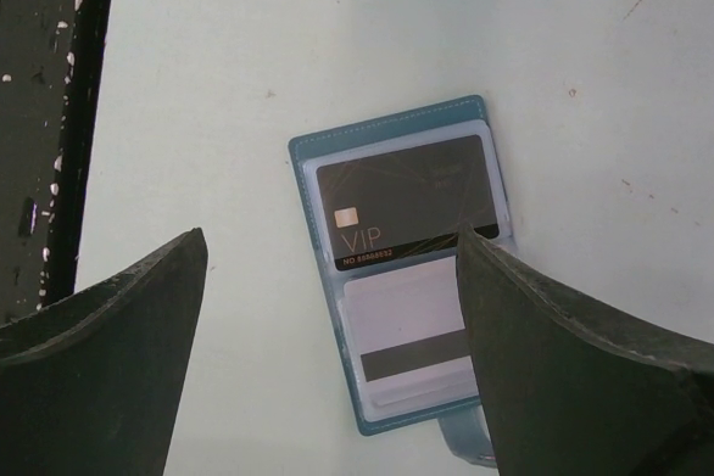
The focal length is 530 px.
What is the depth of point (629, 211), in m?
0.28
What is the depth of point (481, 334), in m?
0.12
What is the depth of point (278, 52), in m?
0.27
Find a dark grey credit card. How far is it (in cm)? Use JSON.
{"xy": [403, 196], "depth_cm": 26.4}
